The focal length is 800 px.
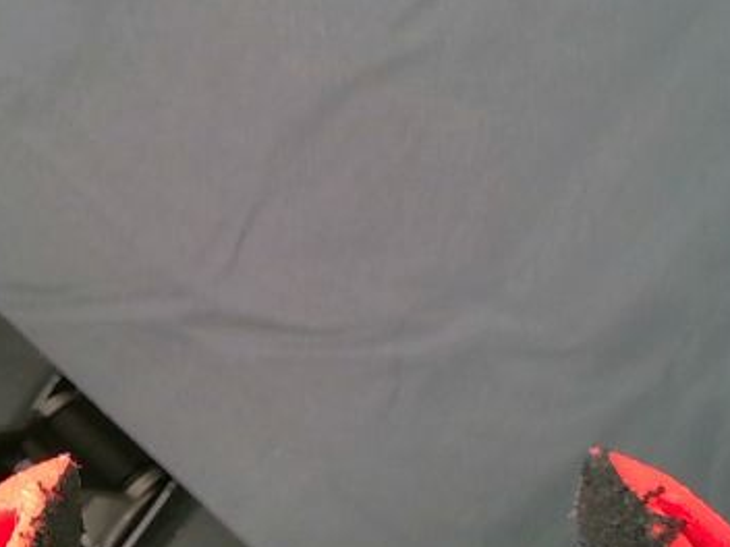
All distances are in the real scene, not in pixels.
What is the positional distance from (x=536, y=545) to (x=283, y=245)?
0.138 m

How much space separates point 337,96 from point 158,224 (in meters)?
0.085

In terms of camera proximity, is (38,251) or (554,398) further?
(38,251)

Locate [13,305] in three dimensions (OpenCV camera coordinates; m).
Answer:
(-0.149, 0.014, 0.323)

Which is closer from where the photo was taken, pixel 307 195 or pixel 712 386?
pixel 712 386

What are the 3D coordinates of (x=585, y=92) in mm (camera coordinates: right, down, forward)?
(70, -58, 270)

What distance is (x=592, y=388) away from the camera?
0.276 meters

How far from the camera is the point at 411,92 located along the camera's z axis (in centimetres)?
28.2

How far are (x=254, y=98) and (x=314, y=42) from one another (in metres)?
0.030

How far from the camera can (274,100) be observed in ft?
0.960

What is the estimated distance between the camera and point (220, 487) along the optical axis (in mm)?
308

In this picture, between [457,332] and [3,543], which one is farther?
[457,332]

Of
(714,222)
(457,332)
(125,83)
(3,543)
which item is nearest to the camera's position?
(3,543)

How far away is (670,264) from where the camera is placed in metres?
0.268

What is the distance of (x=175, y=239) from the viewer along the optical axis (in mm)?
305

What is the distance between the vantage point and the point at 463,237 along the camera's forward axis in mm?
282

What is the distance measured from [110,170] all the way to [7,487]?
0.243 m

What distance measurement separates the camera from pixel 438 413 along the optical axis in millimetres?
288

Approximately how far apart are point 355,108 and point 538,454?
0.136m

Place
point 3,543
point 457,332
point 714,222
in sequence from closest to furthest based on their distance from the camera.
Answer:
point 3,543, point 714,222, point 457,332

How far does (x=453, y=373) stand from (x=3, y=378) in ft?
2.969

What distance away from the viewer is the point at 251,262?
0.300 m

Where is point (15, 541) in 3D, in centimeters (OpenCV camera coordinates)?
(-3.5, 2.7, 7.6)
